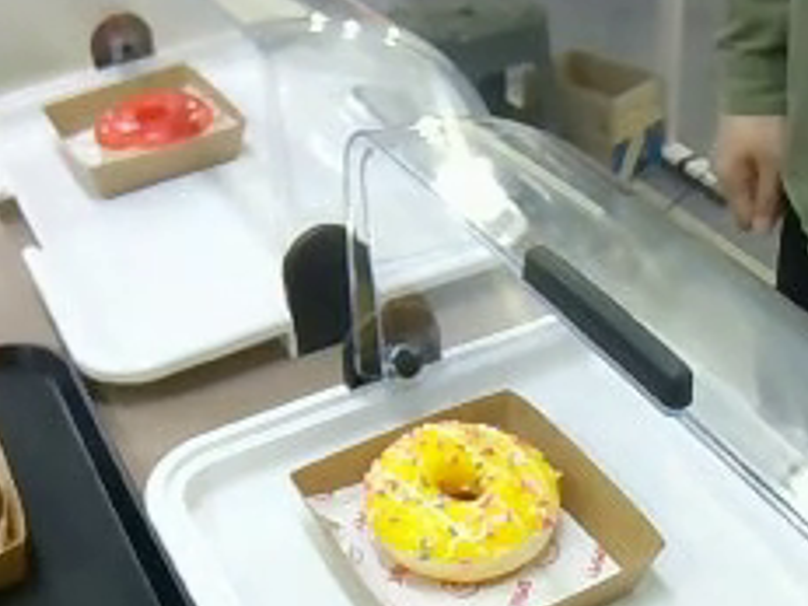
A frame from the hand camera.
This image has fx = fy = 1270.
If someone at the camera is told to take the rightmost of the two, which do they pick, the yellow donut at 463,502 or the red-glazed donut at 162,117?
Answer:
The yellow donut
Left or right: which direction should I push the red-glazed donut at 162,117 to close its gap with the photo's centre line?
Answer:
Right
